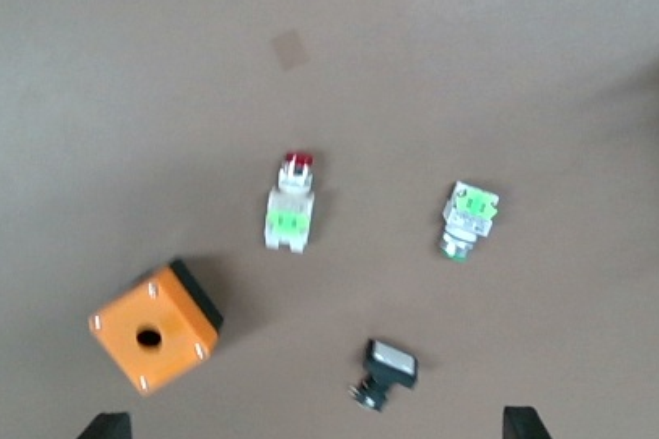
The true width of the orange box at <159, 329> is 9.1 cm.
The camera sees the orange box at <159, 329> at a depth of 51.0 cm.
